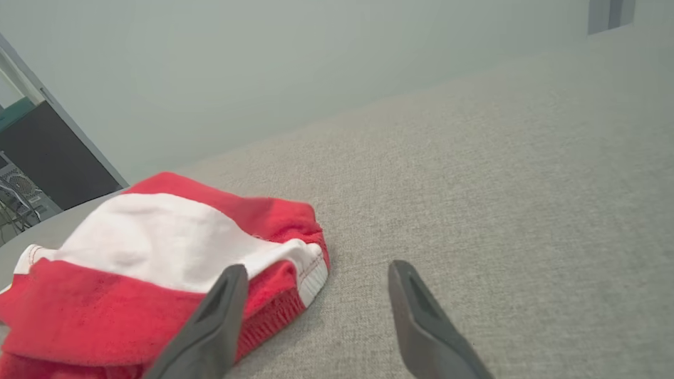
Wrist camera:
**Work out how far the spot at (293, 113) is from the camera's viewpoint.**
683 millimeters

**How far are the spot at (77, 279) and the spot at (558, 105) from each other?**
282 millimeters

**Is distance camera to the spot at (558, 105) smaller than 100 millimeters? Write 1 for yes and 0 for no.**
0

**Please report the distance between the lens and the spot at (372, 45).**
605 millimeters

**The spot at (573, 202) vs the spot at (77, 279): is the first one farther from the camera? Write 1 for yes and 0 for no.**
1

